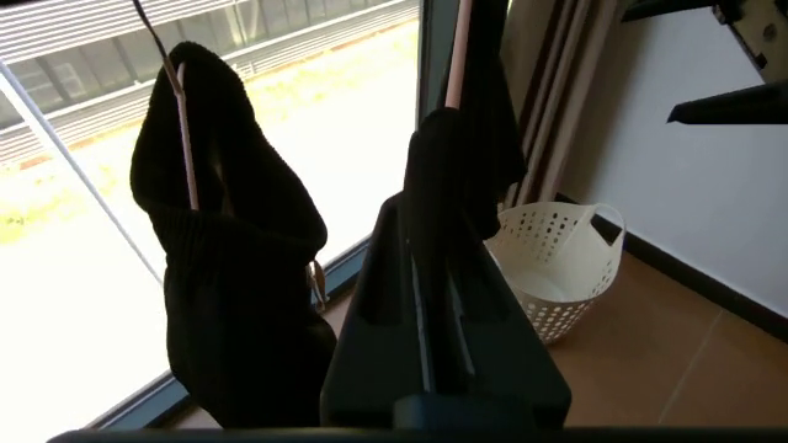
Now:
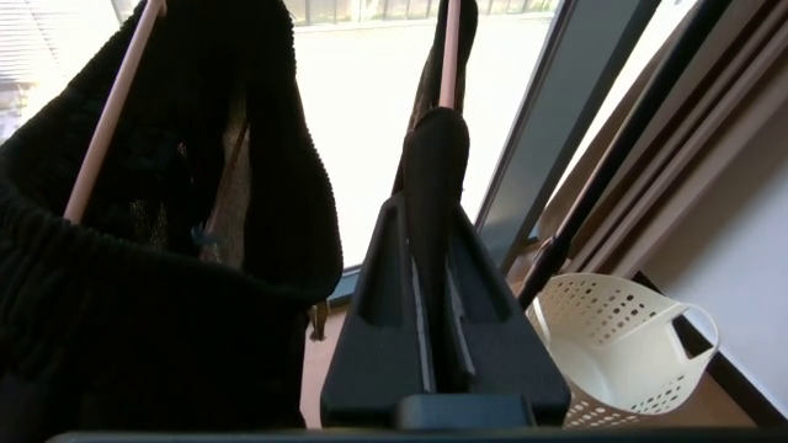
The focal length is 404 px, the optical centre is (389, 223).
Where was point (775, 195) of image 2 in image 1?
[631, 98]
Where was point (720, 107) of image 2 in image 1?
[568, 42]
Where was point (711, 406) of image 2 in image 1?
[644, 281]
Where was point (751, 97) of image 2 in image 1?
[586, 28]
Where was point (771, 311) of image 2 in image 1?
[660, 190]
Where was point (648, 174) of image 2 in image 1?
[535, 110]
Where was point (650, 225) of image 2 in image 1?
[552, 152]
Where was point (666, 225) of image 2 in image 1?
[563, 147]
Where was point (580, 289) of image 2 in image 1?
[516, 222]
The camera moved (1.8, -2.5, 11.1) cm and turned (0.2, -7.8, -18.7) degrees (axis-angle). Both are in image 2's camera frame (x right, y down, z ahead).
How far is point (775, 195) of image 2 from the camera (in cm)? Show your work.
Same point in image 1: (631, 98)
Lens distortion: small
Corrected for the turn = (631, 98) rotated by (-0.2, 7.8, 18.7) degrees = (743, 189)
Parallax in x = 743 − 775 = -32 px
Pixels from centre = 743 − 389 = 354 px
Depth = (focal length × move right − pixels from centre × move ahead) / parallax = (404 × 1.8 − 354 × 11.1) / (-32) = (727.2 − 3929.4) / (-32) = -3202.2 / (-32) = 100.1 cm
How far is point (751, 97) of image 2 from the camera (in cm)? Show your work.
Same point in image 1: (586, 28)
Lens distortion: small
Corrected for the turn = (586, 28) rotated by (-0.2, 7.8, 18.7) degrees = (717, 101)
Parallax in x = 717 − 751 = -34 px
Pixels from centre = 717 − 389 = 328 px
Depth = (focal length × move right − pixels from centre × move ahead) / parallax = (404 × 1.8 − 328 × 11.1) / (-34) = (727.2 − 3640.8) / (-34) = -2913.6 / (-34) = 85.7 cm
